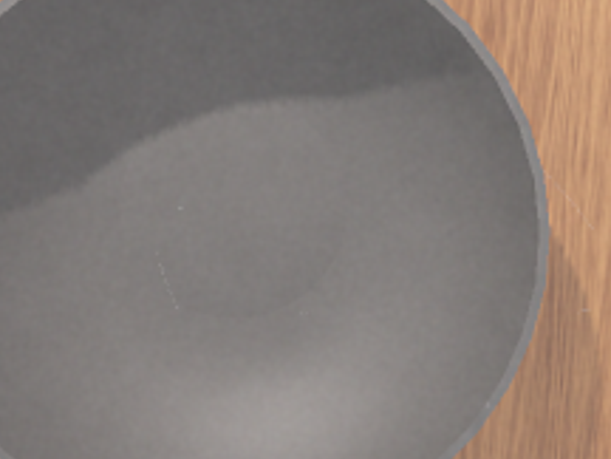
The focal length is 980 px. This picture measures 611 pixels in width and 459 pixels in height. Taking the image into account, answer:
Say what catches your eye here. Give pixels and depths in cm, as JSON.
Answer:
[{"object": "bowl", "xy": [224, 230], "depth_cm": 32.4}]

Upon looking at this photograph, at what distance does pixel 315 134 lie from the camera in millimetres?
316

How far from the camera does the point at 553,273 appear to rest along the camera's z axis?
1.096 ft

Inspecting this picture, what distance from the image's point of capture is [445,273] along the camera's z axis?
0.32m

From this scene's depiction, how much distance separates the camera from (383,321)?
0.33 m

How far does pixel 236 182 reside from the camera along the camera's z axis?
12.58 inches

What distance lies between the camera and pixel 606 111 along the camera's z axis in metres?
0.32

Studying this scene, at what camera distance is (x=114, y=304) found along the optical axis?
0.33 meters
